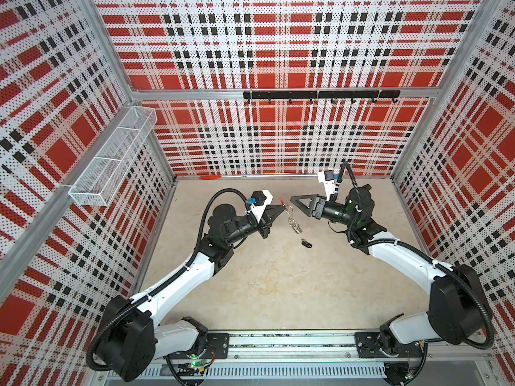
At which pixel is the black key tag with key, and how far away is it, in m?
(304, 242), 0.989 m
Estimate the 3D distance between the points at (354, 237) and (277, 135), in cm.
66.0
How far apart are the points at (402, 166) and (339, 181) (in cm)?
68.0
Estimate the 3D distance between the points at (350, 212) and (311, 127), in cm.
56.7
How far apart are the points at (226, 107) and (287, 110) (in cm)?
25.7
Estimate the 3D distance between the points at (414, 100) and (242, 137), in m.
0.751
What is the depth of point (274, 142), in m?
1.145
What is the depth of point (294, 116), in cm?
103.2
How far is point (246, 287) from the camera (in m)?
0.879
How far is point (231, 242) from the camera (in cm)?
64.4
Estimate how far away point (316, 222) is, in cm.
106.1
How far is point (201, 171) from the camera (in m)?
1.283
